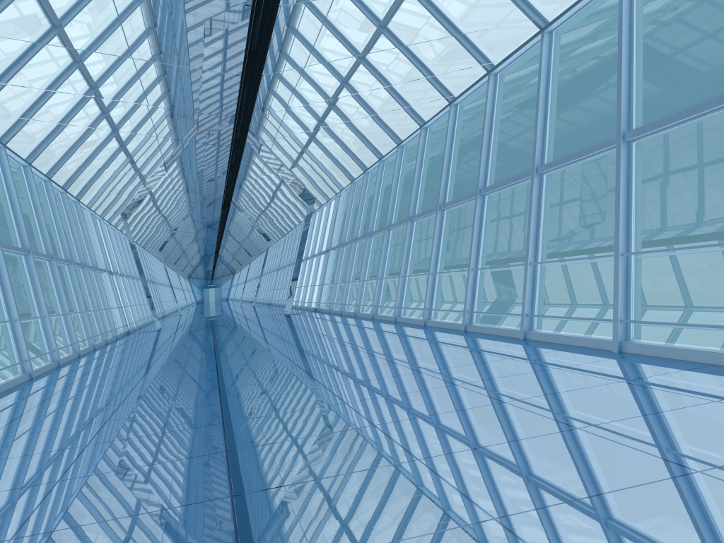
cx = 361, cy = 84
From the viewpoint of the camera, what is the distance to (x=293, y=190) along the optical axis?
1960cm

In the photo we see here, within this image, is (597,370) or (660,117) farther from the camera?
(660,117)

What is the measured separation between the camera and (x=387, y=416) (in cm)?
443

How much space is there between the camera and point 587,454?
10.1 feet

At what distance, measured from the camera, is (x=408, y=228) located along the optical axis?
559 inches

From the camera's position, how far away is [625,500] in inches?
97.0

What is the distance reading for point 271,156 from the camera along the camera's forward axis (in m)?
13.0

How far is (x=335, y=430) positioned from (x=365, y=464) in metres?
0.91

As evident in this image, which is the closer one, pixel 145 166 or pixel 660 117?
pixel 145 166

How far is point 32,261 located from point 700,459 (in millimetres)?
12558

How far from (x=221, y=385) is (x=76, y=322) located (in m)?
21.3

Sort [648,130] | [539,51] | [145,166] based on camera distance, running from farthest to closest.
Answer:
[539,51]
[145,166]
[648,130]

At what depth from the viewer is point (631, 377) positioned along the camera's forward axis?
15.8ft

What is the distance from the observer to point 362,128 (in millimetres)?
12974

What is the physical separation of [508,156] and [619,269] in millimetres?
32246

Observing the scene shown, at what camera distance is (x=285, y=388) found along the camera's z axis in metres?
6.14

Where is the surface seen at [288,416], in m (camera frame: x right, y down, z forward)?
(-0.59, 2.66, 4.81)

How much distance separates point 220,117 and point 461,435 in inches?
258

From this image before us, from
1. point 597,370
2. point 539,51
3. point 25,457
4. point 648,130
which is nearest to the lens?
point 25,457

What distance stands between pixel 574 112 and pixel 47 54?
4095 centimetres

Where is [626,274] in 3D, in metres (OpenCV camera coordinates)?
(2.83, 2.03, 6.40)

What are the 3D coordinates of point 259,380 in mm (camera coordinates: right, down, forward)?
(-1171, 3390, 6861)

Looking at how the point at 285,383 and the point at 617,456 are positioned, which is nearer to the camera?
the point at 617,456
